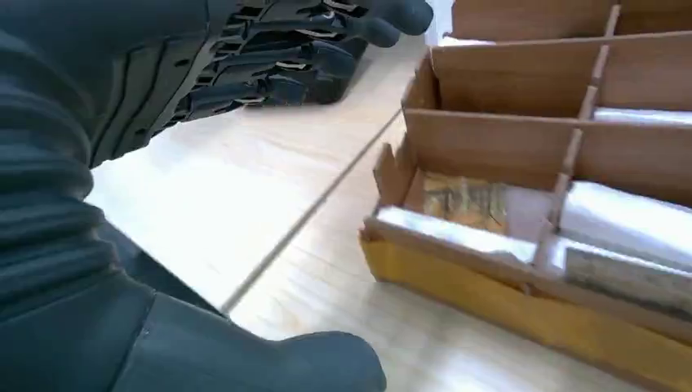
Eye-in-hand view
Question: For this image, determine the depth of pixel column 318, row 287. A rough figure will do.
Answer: It's roughly 267 mm from the lens.

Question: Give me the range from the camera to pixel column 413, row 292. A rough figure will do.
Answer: Maybe 241 mm.

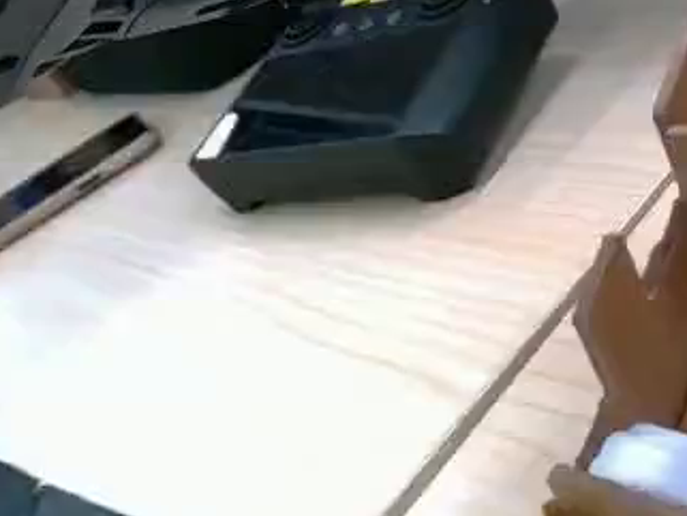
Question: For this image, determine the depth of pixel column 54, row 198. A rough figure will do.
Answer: It's roughly 662 mm from the lens.

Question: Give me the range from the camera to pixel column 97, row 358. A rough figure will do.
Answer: Maybe 456 mm.

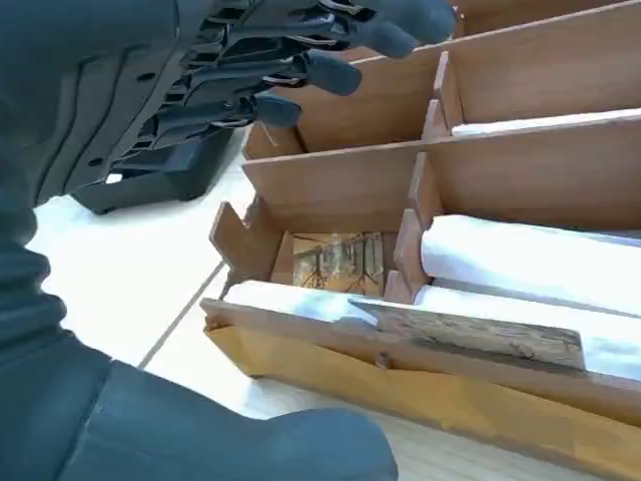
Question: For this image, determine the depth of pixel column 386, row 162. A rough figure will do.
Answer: It's roughly 182 mm from the lens.

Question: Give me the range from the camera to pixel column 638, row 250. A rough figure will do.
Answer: Maybe 142 mm.

